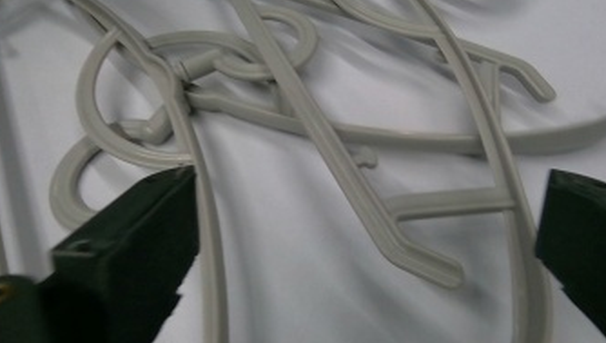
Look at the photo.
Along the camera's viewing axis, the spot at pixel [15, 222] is 19.5 centimetres out.
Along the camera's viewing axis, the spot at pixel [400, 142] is 18.7 centimetres out.
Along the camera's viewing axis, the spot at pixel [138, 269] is 6.7 centimetres out.
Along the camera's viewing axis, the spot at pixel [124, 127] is 21.1 centimetres out.
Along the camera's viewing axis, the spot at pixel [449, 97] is 21.1 centimetres out.
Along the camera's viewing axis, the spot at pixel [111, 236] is 6.4 centimetres out.
